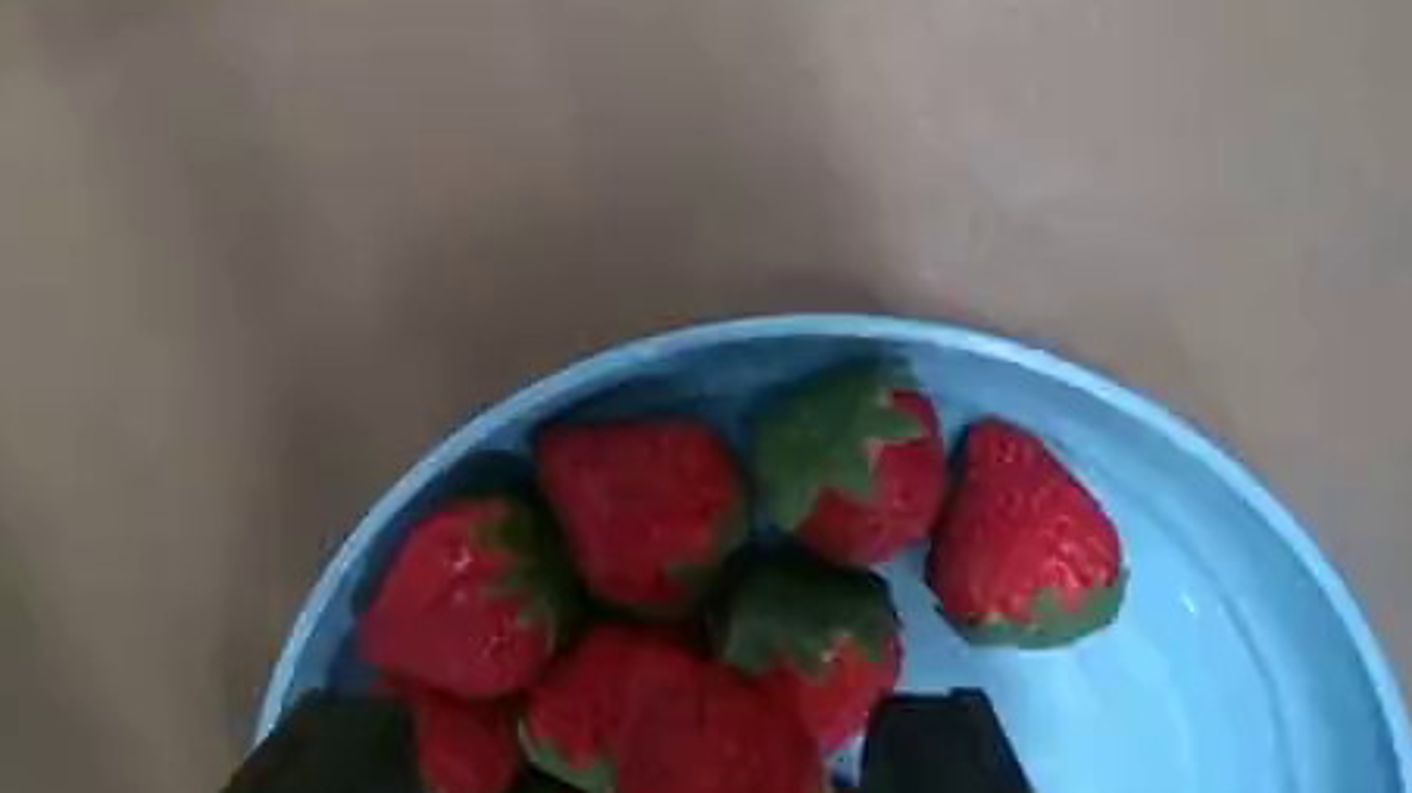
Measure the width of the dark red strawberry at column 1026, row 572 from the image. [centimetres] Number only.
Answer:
2.9
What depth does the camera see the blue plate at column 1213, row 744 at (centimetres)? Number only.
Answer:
21.4
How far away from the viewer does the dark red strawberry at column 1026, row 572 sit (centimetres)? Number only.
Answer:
18.5
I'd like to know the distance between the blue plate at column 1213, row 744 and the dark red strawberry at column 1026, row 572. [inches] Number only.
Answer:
2.4
